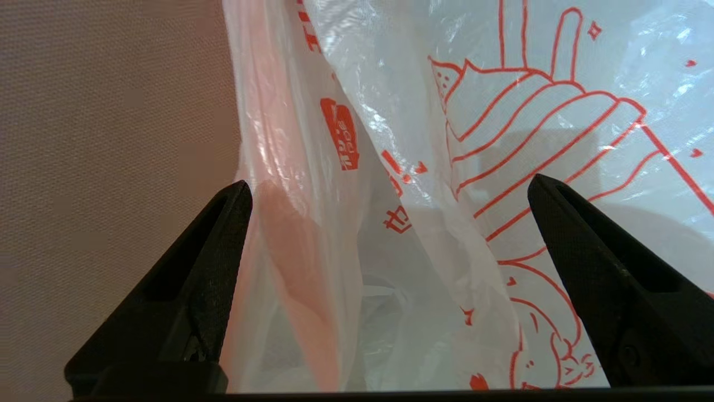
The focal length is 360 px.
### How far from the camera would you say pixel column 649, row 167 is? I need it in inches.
Approximately 8.1 in.

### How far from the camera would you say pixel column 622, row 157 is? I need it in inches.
Approximately 8.2 in.

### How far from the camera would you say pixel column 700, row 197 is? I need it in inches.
Approximately 7.9 in.

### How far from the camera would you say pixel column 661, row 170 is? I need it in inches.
Approximately 8.1 in.

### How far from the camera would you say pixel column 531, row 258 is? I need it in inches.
Approximately 8.2 in.

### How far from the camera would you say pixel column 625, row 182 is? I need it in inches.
Approximately 8.2 in.

